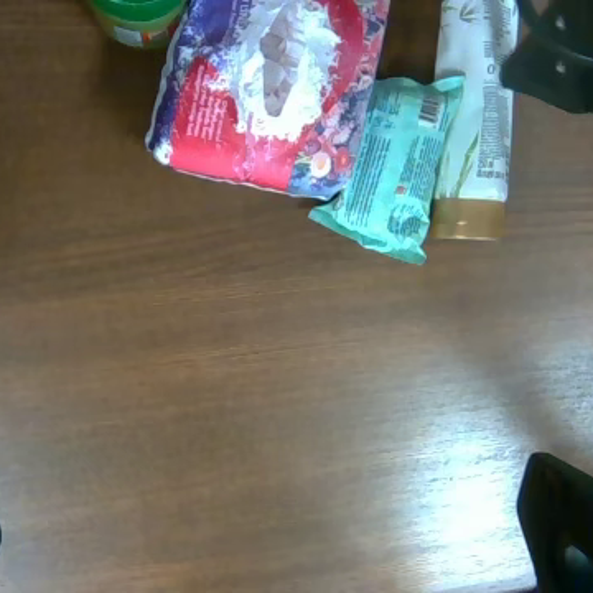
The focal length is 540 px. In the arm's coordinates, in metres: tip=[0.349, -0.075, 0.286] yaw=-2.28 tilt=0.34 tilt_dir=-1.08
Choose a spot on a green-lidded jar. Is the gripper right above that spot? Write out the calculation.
Green-lidded jar: at (139, 27)
Going straight down, the gripper lands at: (207, 287)
Gap right in the image ≈ -0.040 m
Gap up in the image ≈ 0.156 m
Image right, in the arm's axes = (cos(yaw), sin(yaw)) = (cos(-2.28), sin(-2.28)) = (-0.651, -0.759)
Image up, in the arm's axes = (-sin(yaw), cos(yaw)) = (0.759, -0.651)
Move = gap right × image right + gap up × image up = -0.040 × (-0.651, -0.759) + 0.156 × (0.759, -0.651) = (0.144, -0.071) m
Goal = tip + move = (0.349, -0.075) + (0.144, -0.071) = (0.493, -0.146) m
Distance to move = √(0.144² + (-0.071)²) = 0.161 m
Lined up (within 0.02 m)? 0.161 ≥ 0.02, so no
